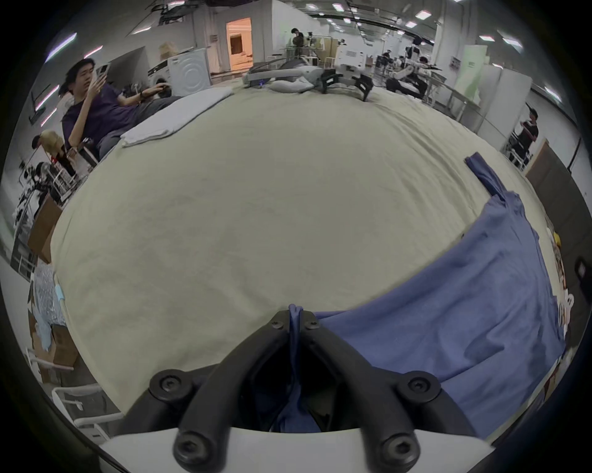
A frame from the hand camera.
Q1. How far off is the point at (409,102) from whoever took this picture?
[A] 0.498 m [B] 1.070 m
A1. A

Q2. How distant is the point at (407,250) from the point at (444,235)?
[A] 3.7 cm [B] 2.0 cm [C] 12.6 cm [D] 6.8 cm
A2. D

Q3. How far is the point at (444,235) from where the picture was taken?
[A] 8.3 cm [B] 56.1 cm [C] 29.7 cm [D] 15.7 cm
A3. D

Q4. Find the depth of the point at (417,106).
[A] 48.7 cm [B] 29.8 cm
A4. A

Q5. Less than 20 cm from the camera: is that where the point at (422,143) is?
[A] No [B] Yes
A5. A

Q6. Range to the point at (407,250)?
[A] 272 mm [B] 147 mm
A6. B

